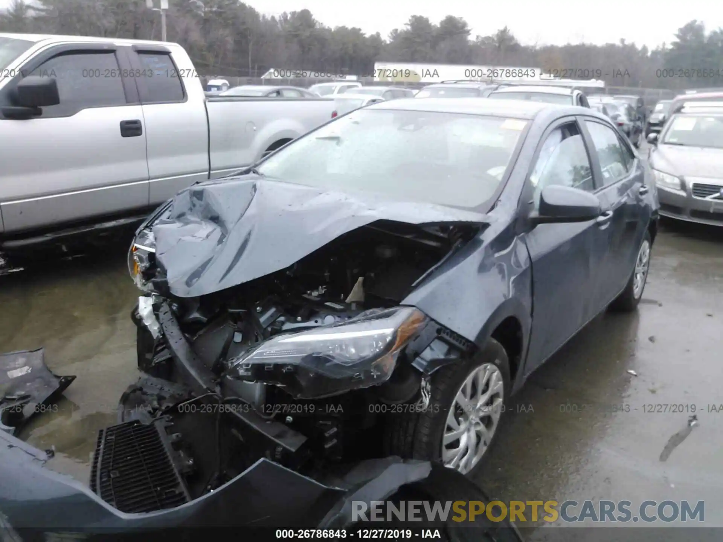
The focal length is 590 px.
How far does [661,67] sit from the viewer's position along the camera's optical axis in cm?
4459

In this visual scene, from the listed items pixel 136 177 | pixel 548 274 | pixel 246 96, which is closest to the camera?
pixel 548 274

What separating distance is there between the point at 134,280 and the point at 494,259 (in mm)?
1840

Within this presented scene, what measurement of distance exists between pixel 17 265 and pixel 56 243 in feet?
3.10

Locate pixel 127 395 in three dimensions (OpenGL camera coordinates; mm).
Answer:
(-1149, -608, -2916)

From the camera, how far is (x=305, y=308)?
249 cm

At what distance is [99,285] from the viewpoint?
520 centimetres

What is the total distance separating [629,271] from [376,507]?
11.1 feet

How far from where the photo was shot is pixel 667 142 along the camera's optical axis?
9.09 m

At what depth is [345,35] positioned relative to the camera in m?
48.6

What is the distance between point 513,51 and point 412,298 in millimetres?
51076

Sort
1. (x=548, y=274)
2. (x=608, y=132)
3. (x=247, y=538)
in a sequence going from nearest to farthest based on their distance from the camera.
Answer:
(x=247, y=538)
(x=548, y=274)
(x=608, y=132)

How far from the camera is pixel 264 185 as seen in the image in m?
3.03

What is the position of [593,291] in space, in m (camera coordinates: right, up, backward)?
(1.44, -0.12, -3.69)

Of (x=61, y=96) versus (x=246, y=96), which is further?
(x=246, y=96)

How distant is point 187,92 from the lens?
5.98 metres

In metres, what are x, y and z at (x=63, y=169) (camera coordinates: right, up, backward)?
(-2.44, 0.83, -4.87)

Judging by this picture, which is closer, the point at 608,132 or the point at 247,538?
the point at 247,538

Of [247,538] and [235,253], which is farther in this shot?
[235,253]

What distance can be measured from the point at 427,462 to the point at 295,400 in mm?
517

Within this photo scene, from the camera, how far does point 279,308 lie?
2484mm

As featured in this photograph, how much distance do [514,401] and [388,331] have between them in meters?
1.89

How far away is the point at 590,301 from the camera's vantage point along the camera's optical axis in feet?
12.1
